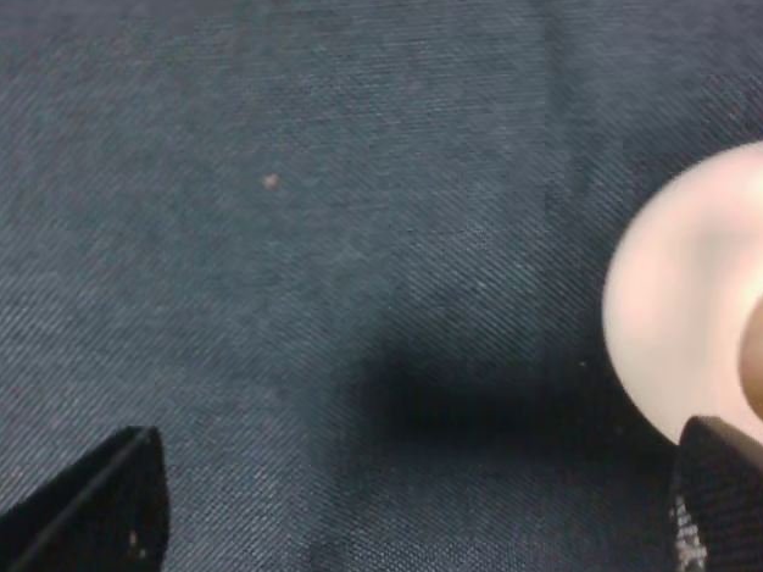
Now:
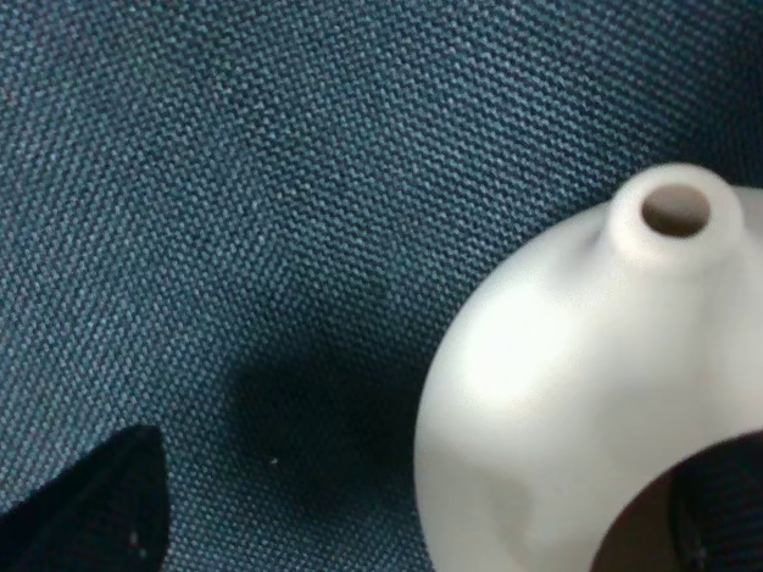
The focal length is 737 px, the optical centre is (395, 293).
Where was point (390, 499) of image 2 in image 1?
[541, 328]
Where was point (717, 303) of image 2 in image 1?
out of view
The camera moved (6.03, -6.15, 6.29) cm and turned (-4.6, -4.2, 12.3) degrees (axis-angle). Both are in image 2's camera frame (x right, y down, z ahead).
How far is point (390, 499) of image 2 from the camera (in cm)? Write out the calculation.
Match in image 1: (541, 328)
Lens distortion: small
With the camera's turn undone = (541, 328) rotated by (4.6, 4.2, -12.3) degrees = (596, 231)
Disparity in y = 231 - 499 = -268 px
Pixels from centre = 231 - 293 = -62 px
Depth = (focal length · move down - pixels from centre · move ahead) / disparity = (737 · (-6.15) - (-62) · 6.29) / (-268) = (-4532.55 - (-389.98)) / (-268) = -4142.57 / (-268) = 15.5 cm
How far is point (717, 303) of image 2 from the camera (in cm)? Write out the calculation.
Match in image 1: out of view, so can't triangulate
Estimated depth ≈ 8.0 cm
